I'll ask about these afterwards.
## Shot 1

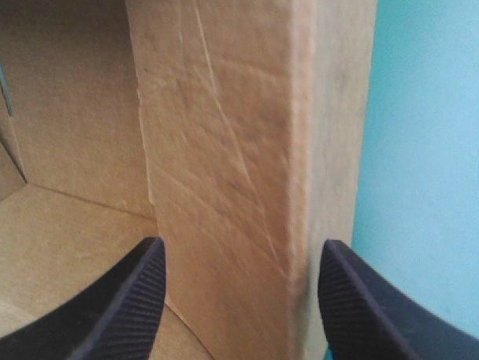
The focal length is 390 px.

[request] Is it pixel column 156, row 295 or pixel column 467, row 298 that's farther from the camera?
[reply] pixel column 467, row 298
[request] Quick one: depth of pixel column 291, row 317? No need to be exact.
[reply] 0.13 meters
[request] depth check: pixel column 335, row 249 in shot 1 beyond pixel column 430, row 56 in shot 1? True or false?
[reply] false
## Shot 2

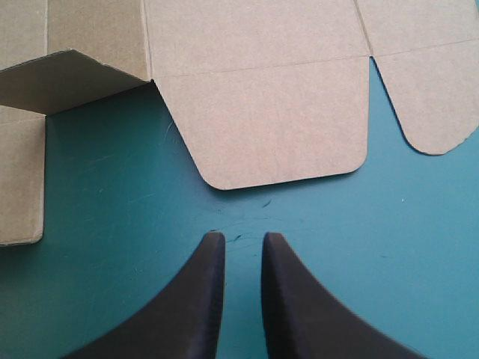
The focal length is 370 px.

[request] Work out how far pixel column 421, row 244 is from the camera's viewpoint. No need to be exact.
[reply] 0.26 meters
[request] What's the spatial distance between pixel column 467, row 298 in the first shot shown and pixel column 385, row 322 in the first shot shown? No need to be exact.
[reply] 0.17 meters
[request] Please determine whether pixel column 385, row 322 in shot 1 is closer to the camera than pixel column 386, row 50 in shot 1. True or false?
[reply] true
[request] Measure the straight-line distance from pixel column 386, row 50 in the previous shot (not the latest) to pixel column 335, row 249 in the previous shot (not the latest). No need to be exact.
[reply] 0.26 meters
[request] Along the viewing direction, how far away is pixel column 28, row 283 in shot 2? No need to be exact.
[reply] 0.26 meters
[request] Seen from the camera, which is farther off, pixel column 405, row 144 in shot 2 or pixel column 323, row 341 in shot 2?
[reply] pixel column 405, row 144 in shot 2
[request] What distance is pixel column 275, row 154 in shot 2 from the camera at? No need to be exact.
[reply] 0.28 meters
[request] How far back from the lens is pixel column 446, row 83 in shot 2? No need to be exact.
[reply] 0.29 meters
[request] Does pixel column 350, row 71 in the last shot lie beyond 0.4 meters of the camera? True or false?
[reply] false
